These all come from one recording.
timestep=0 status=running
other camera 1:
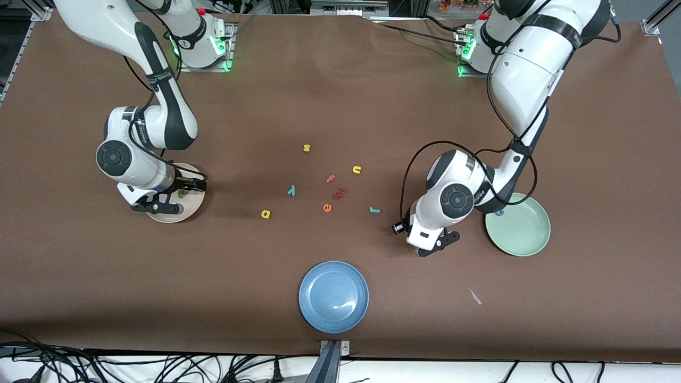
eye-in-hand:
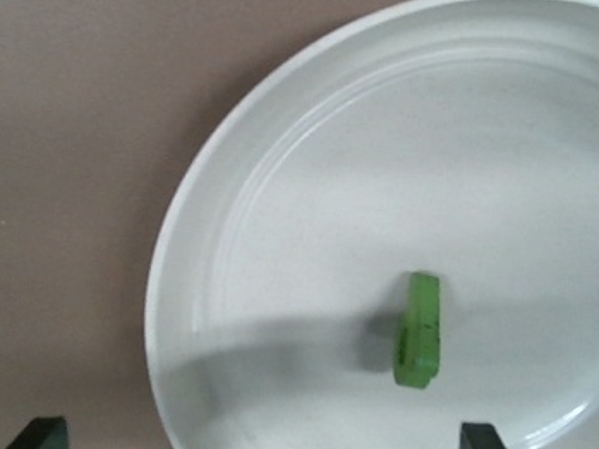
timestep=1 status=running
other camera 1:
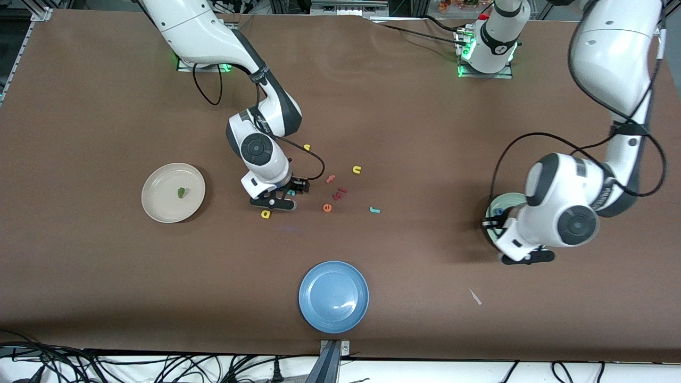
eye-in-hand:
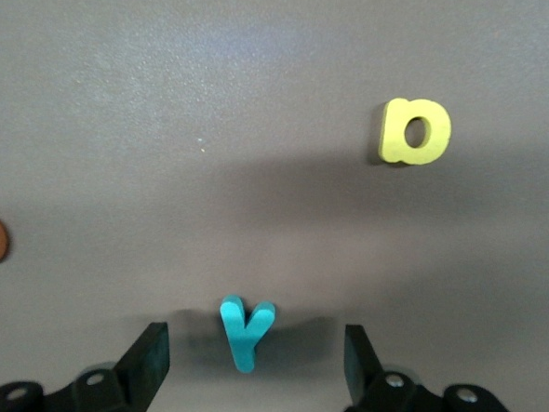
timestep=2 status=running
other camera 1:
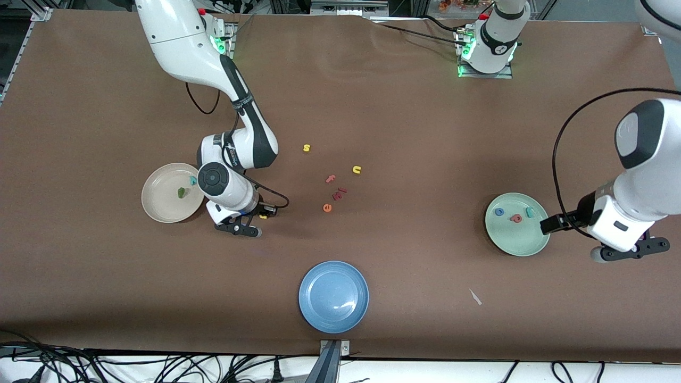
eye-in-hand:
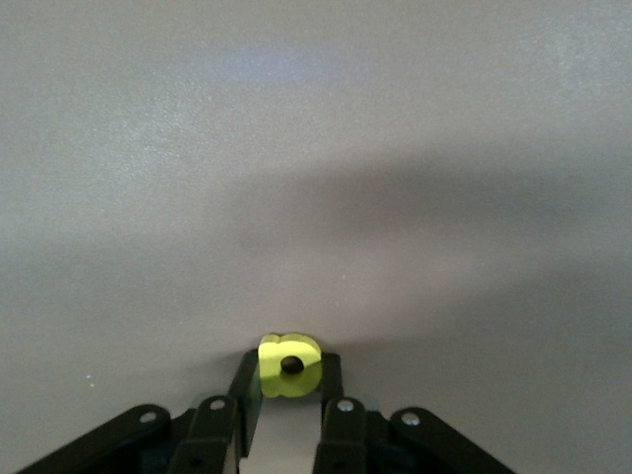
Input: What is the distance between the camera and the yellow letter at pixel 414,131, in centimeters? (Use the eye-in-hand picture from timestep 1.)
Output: 14.1 cm.
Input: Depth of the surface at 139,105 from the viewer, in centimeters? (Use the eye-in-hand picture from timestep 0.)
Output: It's about 19.4 cm away.
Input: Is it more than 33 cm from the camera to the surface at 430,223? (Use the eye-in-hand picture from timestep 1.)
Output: No.
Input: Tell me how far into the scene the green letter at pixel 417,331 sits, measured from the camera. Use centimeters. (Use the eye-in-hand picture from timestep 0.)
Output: The depth is 20.0 cm.
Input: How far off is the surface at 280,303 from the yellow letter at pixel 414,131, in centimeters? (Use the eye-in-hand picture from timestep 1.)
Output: Approximately 9.2 cm.
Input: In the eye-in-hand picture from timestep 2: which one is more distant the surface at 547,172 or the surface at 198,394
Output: Looks like the surface at 198,394.
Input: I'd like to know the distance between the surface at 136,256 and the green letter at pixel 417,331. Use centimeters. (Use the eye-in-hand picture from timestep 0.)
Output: About 9.0 cm apart.
